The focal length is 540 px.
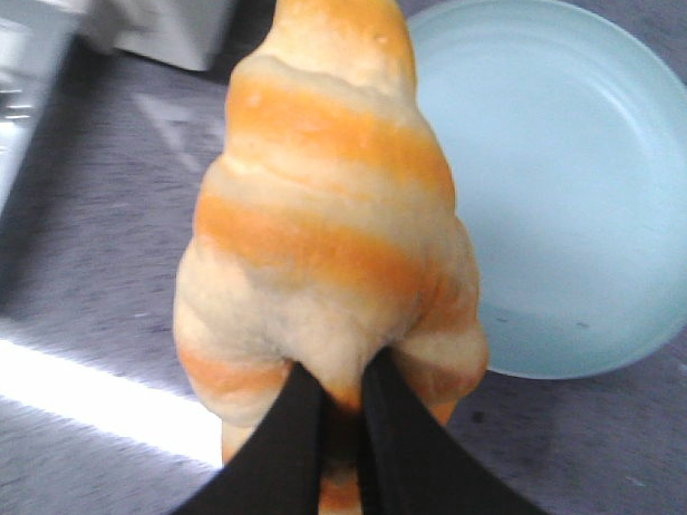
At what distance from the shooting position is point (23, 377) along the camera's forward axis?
11.18 inches

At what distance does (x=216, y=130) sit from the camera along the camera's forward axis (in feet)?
1.018

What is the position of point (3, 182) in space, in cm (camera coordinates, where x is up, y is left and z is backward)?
(3.6, 16.3, -26.4)

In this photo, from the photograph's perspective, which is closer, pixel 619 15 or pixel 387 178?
pixel 387 178

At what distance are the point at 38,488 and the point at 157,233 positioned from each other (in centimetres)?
13.9

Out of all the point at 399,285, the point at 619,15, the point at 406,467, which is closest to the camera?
the point at 406,467

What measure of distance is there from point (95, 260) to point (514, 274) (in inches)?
8.93

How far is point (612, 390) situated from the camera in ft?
0.966

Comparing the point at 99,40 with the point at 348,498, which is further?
the point at 99,40

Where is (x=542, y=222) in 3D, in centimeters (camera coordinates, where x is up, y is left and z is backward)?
(2.0, -11.1, -30.4)

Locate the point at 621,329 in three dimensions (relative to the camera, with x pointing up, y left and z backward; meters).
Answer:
(-0.038, -0.148, -0.293)

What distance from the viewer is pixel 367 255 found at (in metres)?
0.116

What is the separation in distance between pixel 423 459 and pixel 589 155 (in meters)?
0.282

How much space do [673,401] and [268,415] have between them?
0.930 feet

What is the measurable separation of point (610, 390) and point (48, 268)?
30.6cm

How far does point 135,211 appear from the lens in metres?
0.301

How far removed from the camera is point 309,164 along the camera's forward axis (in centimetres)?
11.9

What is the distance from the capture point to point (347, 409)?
11.7 centimetres

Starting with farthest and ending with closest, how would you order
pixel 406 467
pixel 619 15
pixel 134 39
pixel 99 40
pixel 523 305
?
pixel 619 15
pixel 523 305
pixel 134 39
pixel 99 40
pixel 406 467

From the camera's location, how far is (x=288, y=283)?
4.63 inches

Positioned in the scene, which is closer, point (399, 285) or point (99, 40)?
point (399, 285)

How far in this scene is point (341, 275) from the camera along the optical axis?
0.116 metres

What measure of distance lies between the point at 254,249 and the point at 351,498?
0.066m
